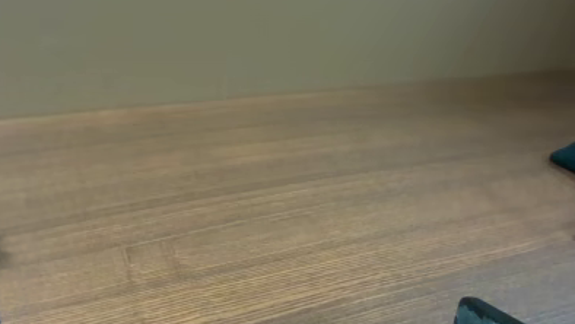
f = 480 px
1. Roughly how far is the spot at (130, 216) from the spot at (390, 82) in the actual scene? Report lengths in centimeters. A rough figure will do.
Around 51 cm.
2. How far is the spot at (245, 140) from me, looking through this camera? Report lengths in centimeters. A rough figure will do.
Around 55 cm.
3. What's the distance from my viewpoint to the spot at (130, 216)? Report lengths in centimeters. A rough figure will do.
Around 40 cm.
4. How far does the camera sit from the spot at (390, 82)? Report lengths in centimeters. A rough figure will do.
Around 78 cm.
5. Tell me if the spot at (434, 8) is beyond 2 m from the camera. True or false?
False.
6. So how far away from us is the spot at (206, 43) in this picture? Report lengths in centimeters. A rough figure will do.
Around 60 cm.
